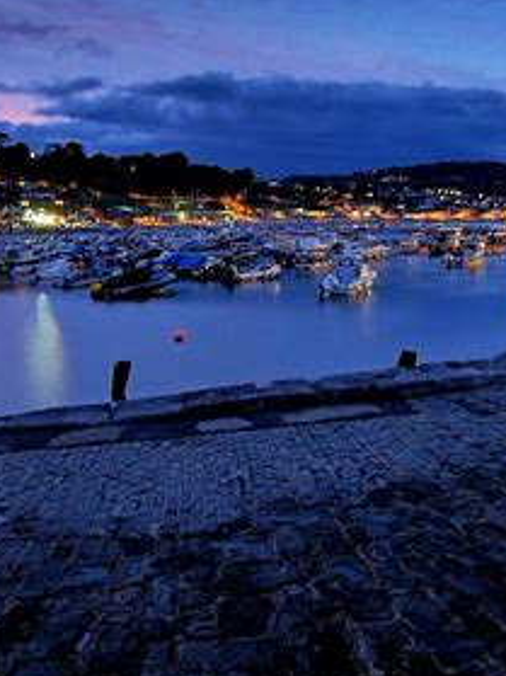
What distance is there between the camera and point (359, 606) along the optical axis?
435 cm

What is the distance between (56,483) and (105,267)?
55056 mm

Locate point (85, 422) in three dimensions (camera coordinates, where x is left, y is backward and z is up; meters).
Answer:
(1.98, -8.86, -0.93)

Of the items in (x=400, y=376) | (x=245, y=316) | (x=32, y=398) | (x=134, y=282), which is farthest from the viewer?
(x=134, y=282)

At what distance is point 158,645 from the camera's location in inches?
162

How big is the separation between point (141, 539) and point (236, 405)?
146 inches

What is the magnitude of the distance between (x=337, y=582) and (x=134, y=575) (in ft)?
4.31

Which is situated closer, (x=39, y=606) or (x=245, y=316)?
(x=39, y=606)

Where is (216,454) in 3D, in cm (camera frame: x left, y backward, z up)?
(35, -746, -110)

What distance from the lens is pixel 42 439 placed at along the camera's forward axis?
8.31 m

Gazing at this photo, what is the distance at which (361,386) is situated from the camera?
9386 mm

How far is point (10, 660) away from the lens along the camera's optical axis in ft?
13.4

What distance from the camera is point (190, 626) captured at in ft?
14.1

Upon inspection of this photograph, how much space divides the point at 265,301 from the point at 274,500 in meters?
40.8

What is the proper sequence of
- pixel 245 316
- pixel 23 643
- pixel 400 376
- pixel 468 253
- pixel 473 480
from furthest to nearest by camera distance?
pixel 468 253 → pixel 245 316 → pixel 400 376 → pixel 473 480 → pixel 23 643

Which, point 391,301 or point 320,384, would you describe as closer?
point 320,384

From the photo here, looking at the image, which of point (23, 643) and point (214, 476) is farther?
point (214, 476)

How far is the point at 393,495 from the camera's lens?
6.01 meters

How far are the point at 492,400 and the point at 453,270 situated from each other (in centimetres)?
5938

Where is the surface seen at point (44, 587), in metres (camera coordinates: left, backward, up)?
(1.28, -4.83, -1.48)

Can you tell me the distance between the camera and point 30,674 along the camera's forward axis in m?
3.93

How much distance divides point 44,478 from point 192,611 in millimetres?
2984

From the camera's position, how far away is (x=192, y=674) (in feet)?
12.7
